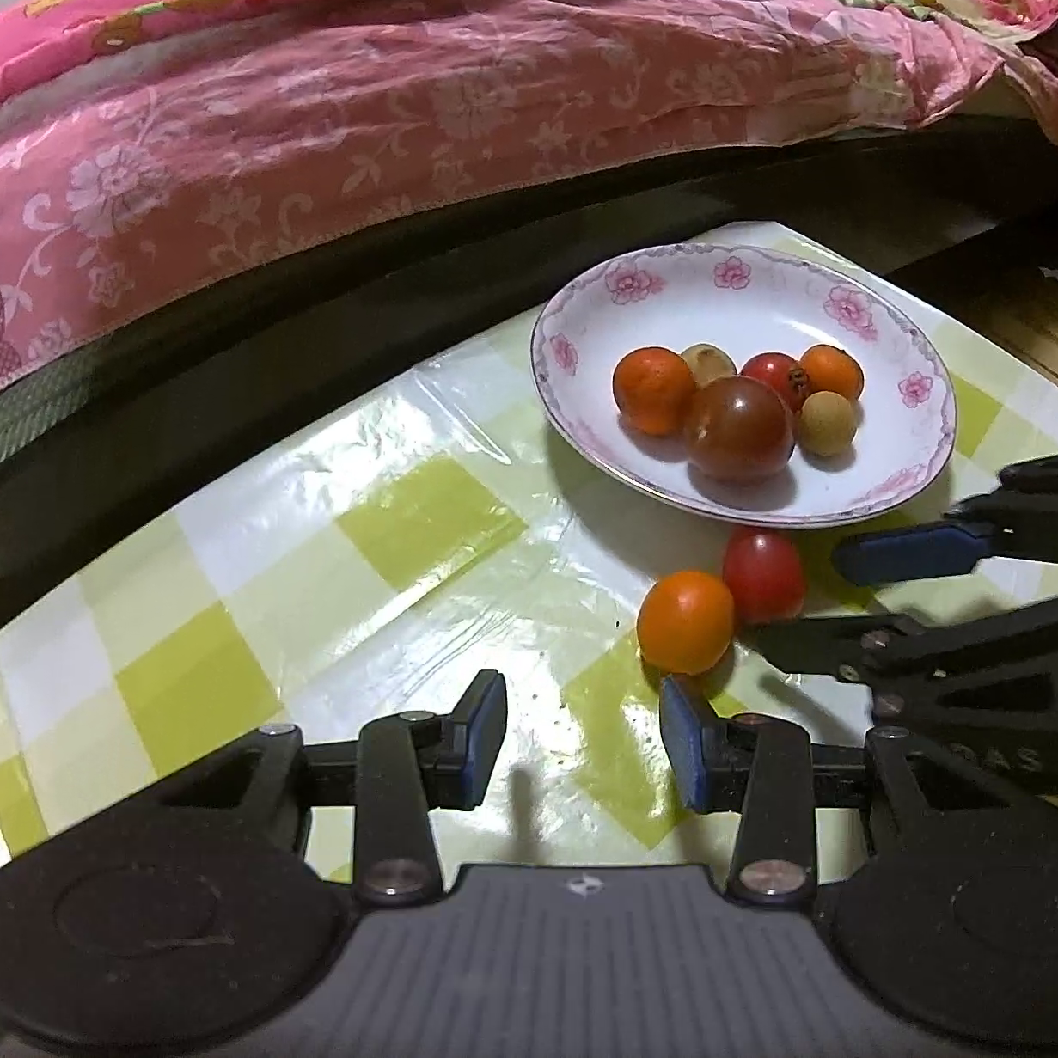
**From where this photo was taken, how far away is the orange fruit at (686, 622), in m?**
0.188 metres

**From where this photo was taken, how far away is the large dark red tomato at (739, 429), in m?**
0.216 metres

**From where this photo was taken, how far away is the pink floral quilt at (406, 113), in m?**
0.228 metres

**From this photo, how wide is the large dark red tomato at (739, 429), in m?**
0.038 metres

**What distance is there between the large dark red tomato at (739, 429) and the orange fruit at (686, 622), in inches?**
2.9 inches

